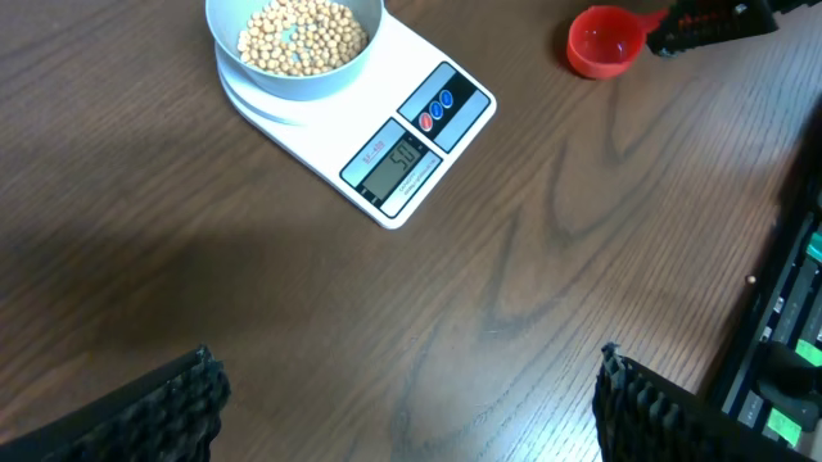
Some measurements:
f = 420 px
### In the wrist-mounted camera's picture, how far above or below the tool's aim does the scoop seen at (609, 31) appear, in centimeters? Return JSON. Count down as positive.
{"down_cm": -7}

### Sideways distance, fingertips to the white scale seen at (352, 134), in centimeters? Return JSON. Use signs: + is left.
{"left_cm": 5}

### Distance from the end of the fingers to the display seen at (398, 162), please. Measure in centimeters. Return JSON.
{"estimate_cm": 25}

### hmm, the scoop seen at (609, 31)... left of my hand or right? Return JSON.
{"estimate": "right"}

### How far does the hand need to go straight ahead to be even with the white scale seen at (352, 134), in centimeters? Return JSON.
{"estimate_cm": 26}

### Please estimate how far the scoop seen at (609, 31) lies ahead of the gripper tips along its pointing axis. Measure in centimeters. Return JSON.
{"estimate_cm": 37}

